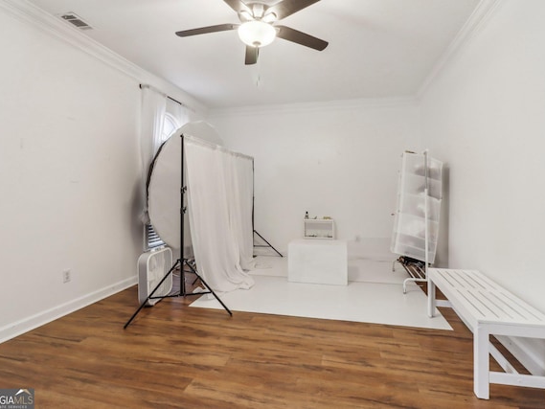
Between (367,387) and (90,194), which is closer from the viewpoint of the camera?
(367,387)

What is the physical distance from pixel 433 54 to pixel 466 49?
51cm

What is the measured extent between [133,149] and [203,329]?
2405 millimetres

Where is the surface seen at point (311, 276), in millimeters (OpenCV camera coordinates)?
(506, 920, 3666)

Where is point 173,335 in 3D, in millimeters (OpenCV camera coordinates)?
(-788, 1052, 2322)

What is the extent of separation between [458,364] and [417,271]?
6.60 feet

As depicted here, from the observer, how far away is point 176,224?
343 centimetres

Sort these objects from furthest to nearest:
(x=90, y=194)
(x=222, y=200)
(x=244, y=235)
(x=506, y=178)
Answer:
(x=244, y=235), (x=222, y=200), (x=90, y=194), (x=506, y=178)

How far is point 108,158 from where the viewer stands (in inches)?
129

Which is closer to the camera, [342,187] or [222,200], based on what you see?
[222,200]

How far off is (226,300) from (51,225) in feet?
5.85

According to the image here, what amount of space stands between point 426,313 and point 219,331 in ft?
6.19

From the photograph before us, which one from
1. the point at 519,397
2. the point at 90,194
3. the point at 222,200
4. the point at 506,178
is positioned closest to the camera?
the point at 519,397

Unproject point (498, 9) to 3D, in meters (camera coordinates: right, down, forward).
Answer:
(1.76, -1.52, 2.19)

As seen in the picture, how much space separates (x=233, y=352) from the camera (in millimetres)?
2065

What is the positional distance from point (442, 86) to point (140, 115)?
3805mm

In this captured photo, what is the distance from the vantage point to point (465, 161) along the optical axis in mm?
2816

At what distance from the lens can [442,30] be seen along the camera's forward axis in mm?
2737

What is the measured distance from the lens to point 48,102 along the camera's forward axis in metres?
2.61

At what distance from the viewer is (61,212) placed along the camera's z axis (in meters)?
2.75

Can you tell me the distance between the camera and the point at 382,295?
316 centimetres

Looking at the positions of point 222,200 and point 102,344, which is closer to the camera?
point 102,344

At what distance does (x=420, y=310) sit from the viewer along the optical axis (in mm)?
2722
